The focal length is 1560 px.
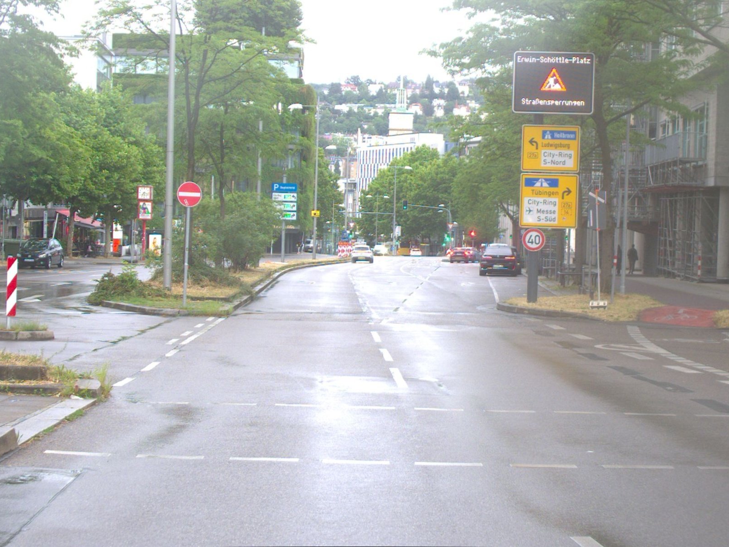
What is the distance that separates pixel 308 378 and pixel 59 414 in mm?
5569

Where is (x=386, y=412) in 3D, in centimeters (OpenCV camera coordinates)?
(21, 136, 1531)

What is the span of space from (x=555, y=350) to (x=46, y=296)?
8.75 metres

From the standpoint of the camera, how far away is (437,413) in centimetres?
1556

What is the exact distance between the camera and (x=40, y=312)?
26.6 m

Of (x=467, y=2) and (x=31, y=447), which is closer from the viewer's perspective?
(x=31, y=447)

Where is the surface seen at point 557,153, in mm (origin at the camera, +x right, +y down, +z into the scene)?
(5034, -3116, 40890)

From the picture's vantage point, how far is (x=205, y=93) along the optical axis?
160ft

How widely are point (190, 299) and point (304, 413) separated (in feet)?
83.9

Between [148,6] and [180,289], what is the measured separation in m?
9.83

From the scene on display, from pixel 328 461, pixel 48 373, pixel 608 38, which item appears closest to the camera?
pixel 328 461

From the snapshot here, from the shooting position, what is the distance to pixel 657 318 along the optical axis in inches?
1447

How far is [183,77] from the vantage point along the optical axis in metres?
43.5

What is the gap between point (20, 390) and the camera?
1574 cm

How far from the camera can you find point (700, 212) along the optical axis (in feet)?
261

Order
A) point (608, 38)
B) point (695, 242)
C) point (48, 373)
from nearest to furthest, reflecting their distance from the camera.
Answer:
point (48, 373), point (608, 38), point (695, 242)

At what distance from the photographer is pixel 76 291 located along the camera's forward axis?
26888 mm

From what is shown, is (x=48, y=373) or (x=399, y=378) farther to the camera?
(x=399, y=378)

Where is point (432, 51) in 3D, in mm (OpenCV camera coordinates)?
(1999, -6493, 45971)

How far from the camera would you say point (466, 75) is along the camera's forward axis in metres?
43.2

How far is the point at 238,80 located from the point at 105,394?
42.5 m

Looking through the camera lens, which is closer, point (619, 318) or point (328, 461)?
point (328, 461)

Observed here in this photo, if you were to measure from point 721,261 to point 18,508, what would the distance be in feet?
211
